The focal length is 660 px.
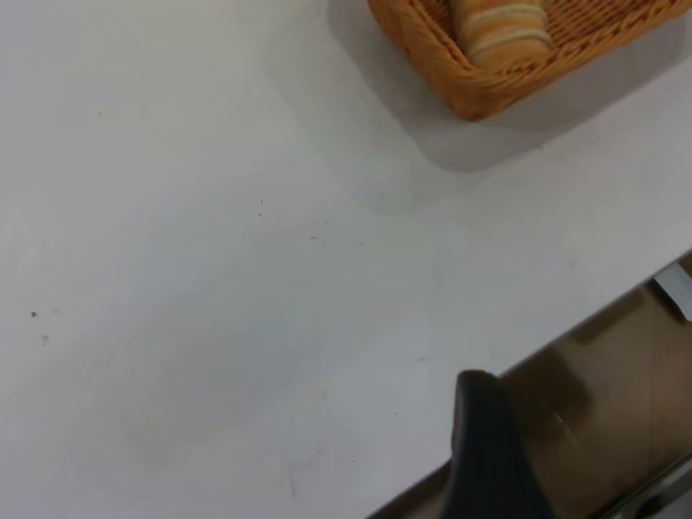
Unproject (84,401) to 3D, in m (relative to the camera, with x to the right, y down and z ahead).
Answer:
(-0.171, 0.085, 0.424)

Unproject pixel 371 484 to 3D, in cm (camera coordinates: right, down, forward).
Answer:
(1.0, 13.0, 39.8)

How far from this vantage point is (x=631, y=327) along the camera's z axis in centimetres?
132.0

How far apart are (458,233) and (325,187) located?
0.331ft

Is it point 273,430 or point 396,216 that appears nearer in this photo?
point 273,430

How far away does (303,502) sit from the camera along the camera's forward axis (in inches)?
15.58

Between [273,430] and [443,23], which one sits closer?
[273,430]

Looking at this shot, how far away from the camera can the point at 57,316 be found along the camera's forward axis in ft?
1.466

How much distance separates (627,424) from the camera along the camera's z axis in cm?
124.8

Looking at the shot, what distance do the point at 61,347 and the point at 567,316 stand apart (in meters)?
0.332

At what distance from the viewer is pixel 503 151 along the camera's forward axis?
19.15 inches

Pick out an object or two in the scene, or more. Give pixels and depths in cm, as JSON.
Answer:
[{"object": "brown floor", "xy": [617, 410], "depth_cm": 125.8}, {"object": "basket", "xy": [476, 94], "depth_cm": 42.0}]

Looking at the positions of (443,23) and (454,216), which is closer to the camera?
(454,216)

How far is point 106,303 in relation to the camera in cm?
44.9

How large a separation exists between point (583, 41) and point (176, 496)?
369mm

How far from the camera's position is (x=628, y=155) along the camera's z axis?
48.2 cm

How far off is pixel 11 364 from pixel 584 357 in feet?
3.597

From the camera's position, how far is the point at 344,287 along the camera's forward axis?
44.8 centimetres
